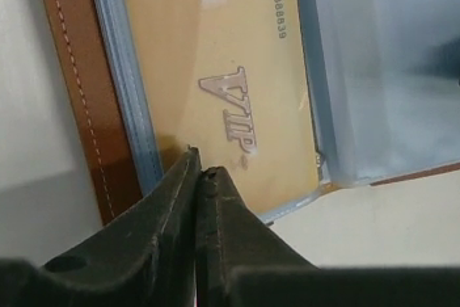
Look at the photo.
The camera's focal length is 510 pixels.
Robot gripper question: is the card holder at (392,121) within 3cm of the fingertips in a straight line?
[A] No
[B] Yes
[A] No
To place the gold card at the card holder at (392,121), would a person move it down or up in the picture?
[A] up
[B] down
[B] down
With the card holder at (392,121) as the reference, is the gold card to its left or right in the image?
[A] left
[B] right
[A] left
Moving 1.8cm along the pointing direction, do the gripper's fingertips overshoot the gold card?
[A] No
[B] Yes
[A] No
